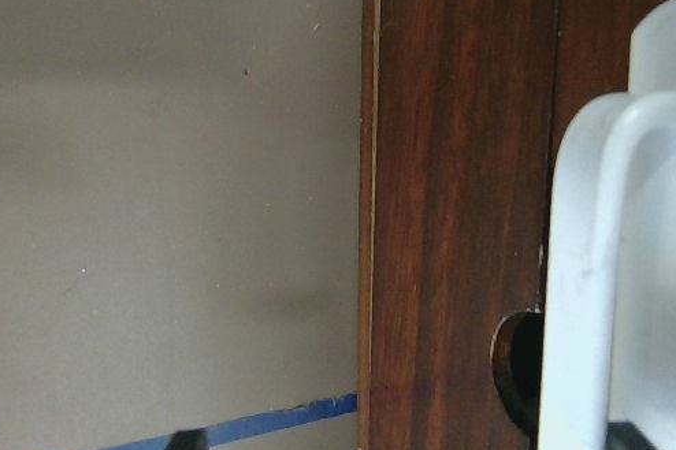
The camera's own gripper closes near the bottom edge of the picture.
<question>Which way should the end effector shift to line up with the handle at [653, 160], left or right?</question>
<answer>right</answer>
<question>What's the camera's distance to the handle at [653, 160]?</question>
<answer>14 cm</answer>
